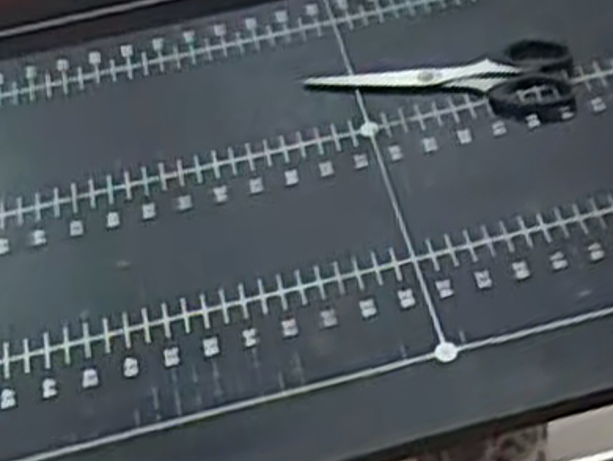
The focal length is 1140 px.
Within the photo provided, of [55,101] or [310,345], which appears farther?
[55,101]

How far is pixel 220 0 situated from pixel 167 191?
0.536 ft

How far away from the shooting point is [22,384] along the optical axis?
574 mm

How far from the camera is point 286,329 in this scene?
1.885ft

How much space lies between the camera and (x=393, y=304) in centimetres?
57.7

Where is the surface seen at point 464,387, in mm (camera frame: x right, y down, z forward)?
(75, 74, 537)

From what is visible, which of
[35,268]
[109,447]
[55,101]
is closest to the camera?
[109,447]

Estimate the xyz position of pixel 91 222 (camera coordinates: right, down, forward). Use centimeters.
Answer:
(-11.8, -0.5, 64.2)

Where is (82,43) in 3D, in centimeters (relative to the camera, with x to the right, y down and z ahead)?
(-14.3, -12.0, 74.2)

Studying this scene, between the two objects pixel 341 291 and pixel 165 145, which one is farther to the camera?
pixel 165 145

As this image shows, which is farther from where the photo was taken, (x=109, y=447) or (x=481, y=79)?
(x=481, y=79)

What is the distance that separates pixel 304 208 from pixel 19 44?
0.247m

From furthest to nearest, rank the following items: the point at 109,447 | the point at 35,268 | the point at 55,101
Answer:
the point at 55,101
the point at 35,268
the point at 109,447

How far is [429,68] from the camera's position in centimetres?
67.9

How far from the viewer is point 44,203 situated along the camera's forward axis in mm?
659

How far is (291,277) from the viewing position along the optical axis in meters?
0.591

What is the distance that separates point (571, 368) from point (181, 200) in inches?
9.30

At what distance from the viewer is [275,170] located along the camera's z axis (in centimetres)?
64.9

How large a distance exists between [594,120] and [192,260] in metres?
0.238

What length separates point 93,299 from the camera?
59.9cm

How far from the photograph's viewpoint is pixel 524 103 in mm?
652

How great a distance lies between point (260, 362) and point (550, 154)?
0.660ft

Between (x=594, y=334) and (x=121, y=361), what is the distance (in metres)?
0.232
